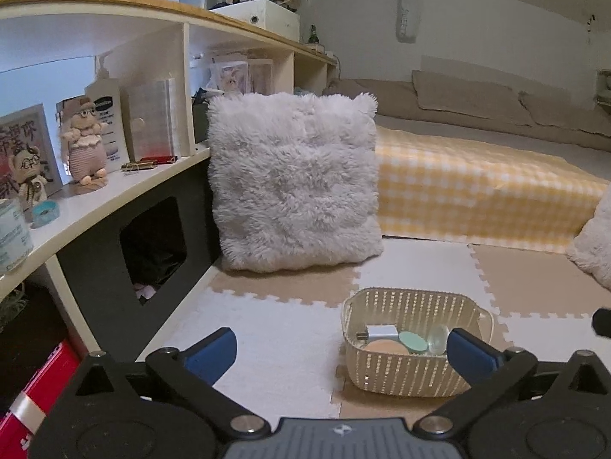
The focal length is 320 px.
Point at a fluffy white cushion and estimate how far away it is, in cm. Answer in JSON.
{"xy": [295, 183], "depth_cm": 58.8}
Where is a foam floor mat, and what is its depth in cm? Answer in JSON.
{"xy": [274, 329], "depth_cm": 51.6}
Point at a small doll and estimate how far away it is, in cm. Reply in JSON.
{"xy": [83, 144], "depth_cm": 32.7}
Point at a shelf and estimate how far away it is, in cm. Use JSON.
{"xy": [129, 196], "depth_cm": 36.1}
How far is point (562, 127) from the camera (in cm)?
150.3
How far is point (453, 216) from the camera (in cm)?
75.8
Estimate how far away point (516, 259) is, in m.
0.73
